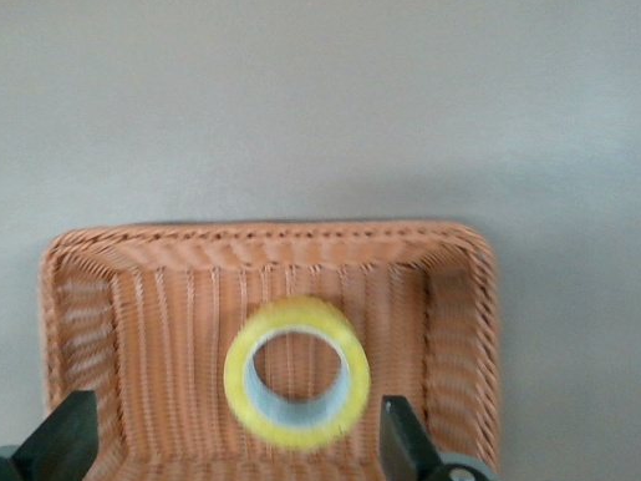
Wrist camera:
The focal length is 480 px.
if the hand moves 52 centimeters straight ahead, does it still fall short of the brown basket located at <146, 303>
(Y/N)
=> N
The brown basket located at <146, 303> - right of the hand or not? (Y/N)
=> N
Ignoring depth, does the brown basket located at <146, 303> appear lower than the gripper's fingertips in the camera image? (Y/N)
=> N
